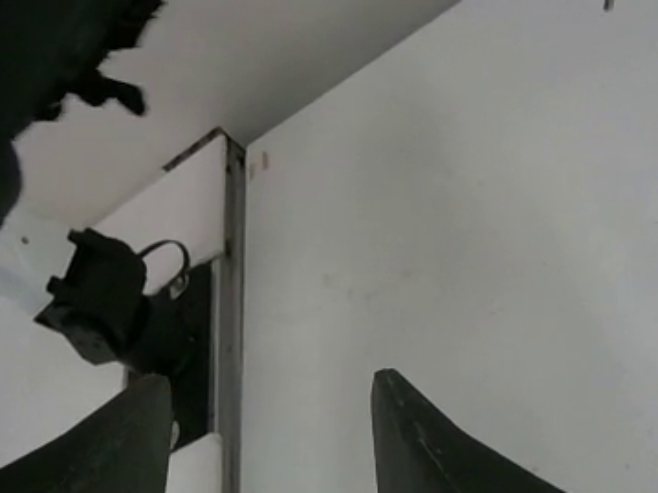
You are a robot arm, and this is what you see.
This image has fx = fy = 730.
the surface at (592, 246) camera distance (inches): 17.7
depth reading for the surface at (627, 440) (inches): 14.5
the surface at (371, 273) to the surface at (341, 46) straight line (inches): 13.5
